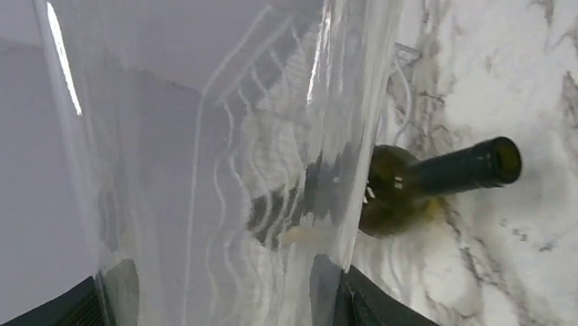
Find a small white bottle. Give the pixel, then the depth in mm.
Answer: No small white bottle in view
depth from camera for the spot at 518,132
Give it in mm.
Answer: ~342 millimetres
Find which of the spot at 22,25 and the bottle near 392,195 lies farther from the camera.
Answer: The spot at 22,25
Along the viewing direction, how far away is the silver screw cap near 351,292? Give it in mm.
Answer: Not in the image
